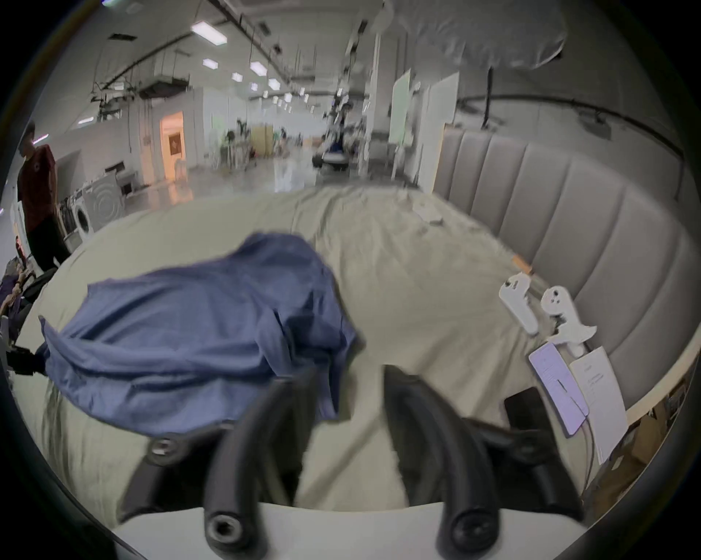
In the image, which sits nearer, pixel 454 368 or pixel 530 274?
pixel 454 368

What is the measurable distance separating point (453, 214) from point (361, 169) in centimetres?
358.4

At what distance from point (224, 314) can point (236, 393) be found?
12.9 centimetres

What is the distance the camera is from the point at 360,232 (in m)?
0.496

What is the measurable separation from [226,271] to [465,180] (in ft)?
2.686

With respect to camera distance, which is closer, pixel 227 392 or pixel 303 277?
pixel 227 392

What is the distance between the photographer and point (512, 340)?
10.18 inches

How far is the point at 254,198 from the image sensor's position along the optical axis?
711 millimetres

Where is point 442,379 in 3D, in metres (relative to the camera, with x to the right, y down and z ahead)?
(0.110, 0.120, 0.217)

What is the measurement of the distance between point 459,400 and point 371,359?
11.9cm

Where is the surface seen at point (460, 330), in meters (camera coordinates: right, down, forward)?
(0.164, 0.075, 0.276)

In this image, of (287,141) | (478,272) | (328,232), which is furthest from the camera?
(287,141)

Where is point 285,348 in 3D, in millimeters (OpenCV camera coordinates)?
(-70, 72, 206)

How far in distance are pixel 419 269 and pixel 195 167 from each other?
7.585 meters

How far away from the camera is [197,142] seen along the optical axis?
4.272 metres

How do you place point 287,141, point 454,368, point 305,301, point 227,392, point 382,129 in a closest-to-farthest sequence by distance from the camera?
1. point 227,392
2. point 454,368
3. point 305,301
4. point 382,129
5. point 287,141

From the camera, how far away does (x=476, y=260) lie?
1.436 feet

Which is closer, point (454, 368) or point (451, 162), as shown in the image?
point (454, 368)

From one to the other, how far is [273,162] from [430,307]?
19.451ft

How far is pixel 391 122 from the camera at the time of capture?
10.690 feet

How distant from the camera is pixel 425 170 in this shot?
2697 millimetres

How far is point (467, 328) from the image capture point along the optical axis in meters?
0.278

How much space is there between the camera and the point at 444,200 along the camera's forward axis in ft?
2.655
